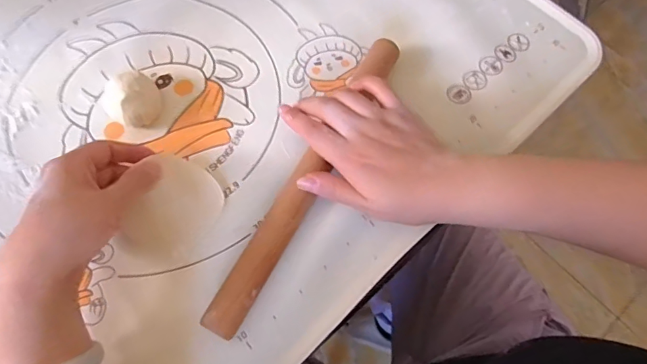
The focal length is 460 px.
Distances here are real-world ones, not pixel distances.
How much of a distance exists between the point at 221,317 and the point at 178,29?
0.870 ft

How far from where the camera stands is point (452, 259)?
54.9 cm

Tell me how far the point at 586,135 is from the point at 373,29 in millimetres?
1083

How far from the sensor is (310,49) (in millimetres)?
416

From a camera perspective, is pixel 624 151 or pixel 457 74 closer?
pixel 457 74

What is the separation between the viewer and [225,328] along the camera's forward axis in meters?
0.306

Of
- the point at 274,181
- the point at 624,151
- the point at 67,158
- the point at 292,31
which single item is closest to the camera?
the point at 67,158

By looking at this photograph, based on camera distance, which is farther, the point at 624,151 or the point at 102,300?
the point at 624,151

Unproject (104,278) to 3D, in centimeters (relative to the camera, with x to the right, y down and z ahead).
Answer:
(-16.2, 7.1, 33.9)

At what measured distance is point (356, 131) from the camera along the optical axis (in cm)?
33.7

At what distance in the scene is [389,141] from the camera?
32.9 cm

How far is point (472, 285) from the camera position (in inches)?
20.96

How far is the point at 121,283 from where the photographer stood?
339 millimetres

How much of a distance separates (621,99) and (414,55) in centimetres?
119.1

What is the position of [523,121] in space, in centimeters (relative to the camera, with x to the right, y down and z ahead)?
(17.0, -5.2, 39.0)

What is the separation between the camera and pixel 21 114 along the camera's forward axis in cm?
38.4

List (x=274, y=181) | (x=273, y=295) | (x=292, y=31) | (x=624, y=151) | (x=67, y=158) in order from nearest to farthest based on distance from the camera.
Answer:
(x=67, y=158)
(x=273, y=295)
(x=274, y=181)
(x=292, y=31)
(x=624, y=151)

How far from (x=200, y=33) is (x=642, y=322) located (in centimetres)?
117.9

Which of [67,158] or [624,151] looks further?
[624,151]

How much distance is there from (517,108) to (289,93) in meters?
0.198

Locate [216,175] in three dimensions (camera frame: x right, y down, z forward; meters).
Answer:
(-0.086, -0.006, 0.370)

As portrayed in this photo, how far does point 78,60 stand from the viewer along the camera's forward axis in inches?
15.94

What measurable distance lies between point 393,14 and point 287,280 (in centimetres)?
26.8
